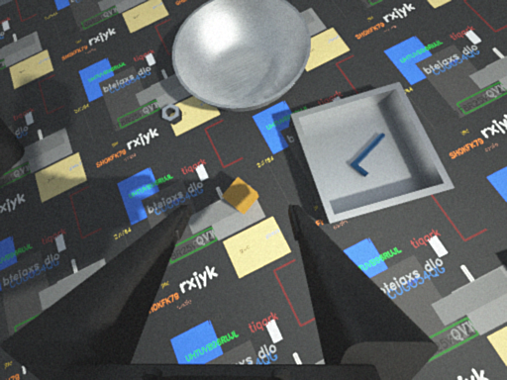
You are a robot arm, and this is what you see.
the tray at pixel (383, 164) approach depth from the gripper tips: 7.5 cm.
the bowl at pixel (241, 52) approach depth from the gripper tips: 17.9 cm.
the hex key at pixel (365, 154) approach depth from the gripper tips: 7.8 cm.
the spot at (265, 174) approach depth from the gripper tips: 8.0 cm.
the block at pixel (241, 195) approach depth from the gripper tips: 4.5 cm.
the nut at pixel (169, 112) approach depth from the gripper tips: 13.5 cm.
